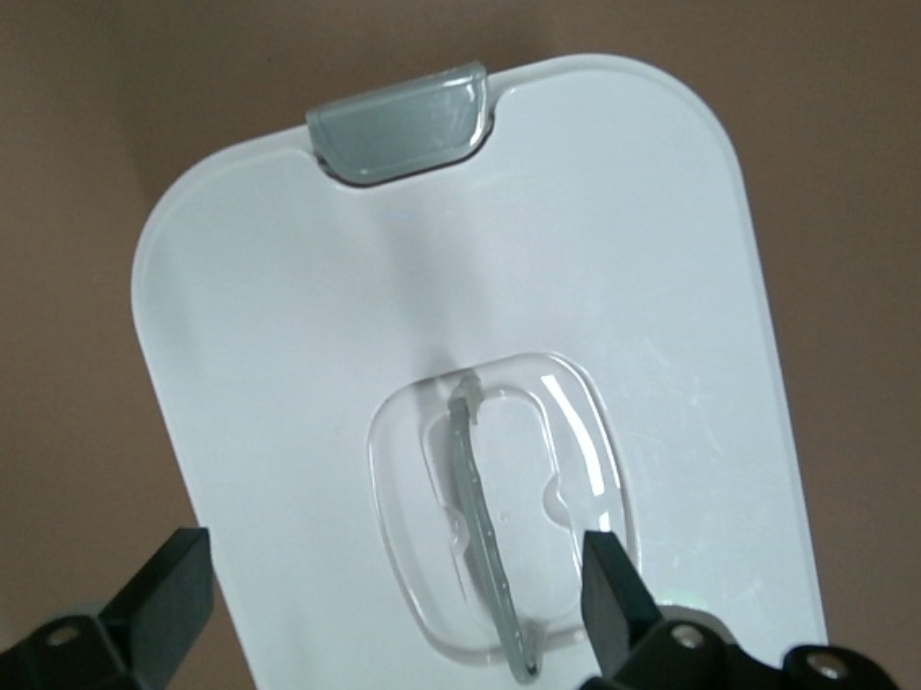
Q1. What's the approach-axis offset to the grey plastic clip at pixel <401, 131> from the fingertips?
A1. 6.5 cm

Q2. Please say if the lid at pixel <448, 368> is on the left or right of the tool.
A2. right

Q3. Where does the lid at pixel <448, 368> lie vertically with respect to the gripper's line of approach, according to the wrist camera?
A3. up by 4.0 cm

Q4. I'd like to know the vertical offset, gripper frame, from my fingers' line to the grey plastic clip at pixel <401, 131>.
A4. up by 12.4 cm

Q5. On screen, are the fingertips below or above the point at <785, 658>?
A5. above

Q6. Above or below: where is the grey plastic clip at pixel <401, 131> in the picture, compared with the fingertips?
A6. above

